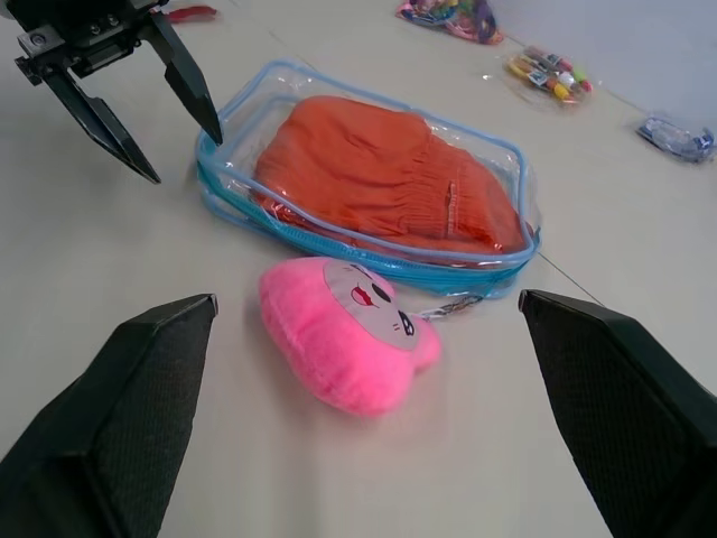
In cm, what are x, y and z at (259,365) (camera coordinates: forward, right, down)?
(22.9, -4.7, 4.9)

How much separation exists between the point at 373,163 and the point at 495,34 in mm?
500

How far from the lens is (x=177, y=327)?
0.080 meters

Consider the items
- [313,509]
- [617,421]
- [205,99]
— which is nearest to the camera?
[617,421]

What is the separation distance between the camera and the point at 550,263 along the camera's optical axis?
0.329 m

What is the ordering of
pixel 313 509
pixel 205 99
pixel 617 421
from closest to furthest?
pixel 617 421
pixel 313 509
pixel 205 99

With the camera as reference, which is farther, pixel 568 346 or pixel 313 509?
pixel 313 509

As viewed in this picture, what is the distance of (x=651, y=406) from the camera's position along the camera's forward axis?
0.061 metres

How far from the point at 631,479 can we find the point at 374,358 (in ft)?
0.436

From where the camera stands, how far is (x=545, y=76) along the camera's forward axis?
1.894ft

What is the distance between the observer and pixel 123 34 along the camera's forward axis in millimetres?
232

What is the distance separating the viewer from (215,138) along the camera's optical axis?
0.914 ft

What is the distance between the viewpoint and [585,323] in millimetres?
76

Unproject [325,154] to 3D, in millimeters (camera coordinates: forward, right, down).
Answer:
(323, -18, -86)

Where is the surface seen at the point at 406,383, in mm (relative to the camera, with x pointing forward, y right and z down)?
(202, 26, 52)

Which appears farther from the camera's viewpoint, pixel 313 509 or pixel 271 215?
pixel 271 215

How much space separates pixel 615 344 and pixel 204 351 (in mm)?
78

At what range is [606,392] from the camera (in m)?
0.070

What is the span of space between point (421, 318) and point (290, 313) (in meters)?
0.088

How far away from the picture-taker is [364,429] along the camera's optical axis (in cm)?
21.6

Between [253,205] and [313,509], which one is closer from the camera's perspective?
[313,509]

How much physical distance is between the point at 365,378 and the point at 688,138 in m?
0.565

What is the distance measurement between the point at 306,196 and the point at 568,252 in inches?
8.20
